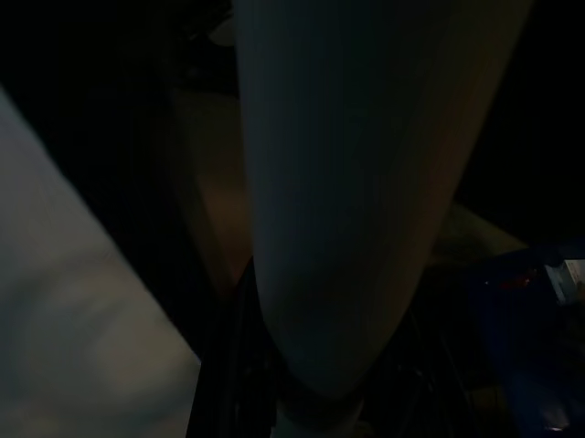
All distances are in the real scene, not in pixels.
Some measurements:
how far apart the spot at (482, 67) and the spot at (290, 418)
I get 73 mm.
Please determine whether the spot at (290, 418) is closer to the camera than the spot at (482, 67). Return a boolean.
false
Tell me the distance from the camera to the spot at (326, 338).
61 mm.
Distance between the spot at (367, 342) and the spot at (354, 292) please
Around 14 mm, point to point.
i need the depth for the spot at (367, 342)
Depth: 63 mm.
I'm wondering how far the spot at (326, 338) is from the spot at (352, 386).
They're about 18 mm apart.
